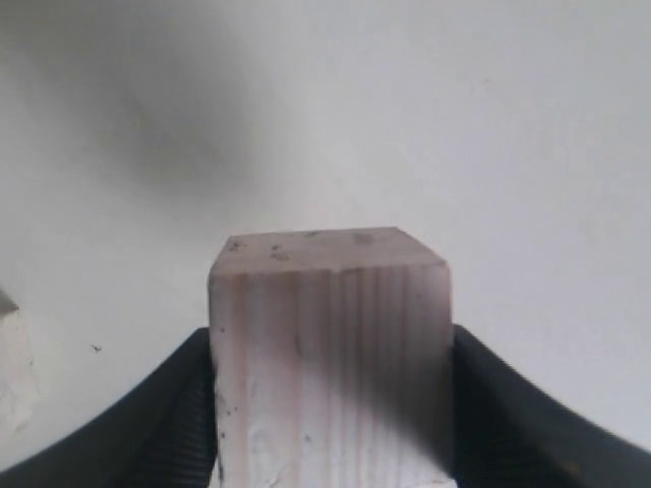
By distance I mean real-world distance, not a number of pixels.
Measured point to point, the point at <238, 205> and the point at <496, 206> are 4.0 in apart.
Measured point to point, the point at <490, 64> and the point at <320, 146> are 2.8 in apart.
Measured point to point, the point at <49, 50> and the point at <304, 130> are 3.7 in apart.
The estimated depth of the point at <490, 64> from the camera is 7.5 in.
